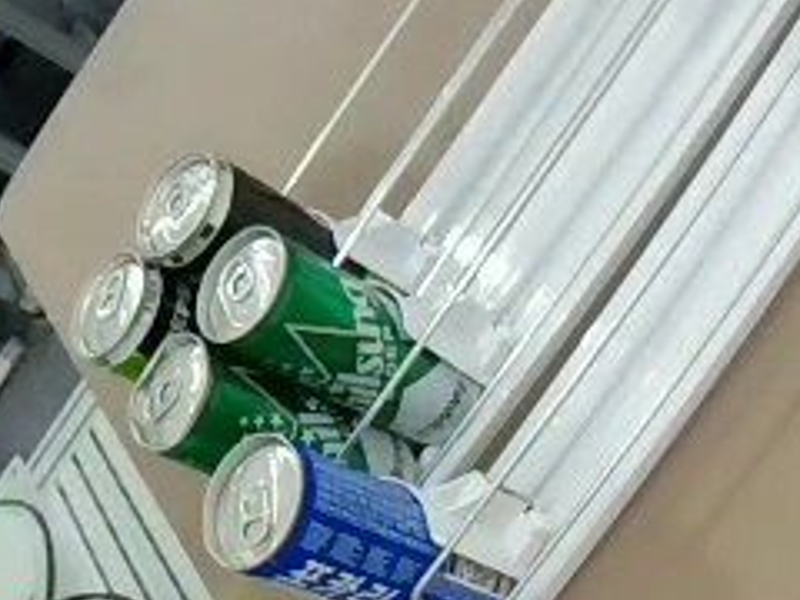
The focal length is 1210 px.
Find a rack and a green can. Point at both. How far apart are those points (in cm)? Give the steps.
Rack: at (658, 148), depth ≈ 51.8 cm
Green can: at (315, 328), depth ≈ 48.4 cm
Difference in the image plane ≈ 18.2 cm
Depth difference = 51.8 − 48.4 = 3.4 cm
Total distance = √(difference in the image plane² + depth difference²) = √(18.2² + 3.4²) = 18.5 cm
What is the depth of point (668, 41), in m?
0.53
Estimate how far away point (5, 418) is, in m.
2.85
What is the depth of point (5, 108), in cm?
287.6
